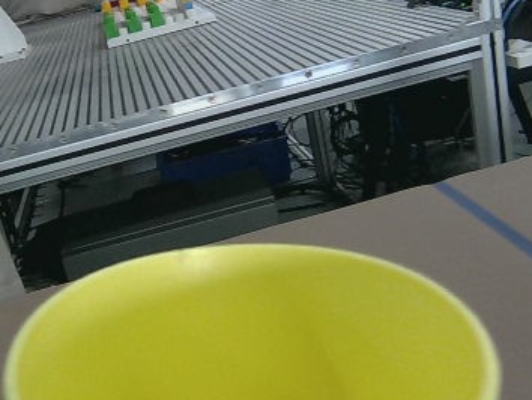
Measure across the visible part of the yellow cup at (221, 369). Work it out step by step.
Real size ≈ 7.4 cm
Endpoints: (6, 369), (498, 369)
Apparent size = 498 - 6 = 492 px
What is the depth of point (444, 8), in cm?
130.6
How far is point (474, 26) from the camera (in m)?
1.111
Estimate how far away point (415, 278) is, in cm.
12.3
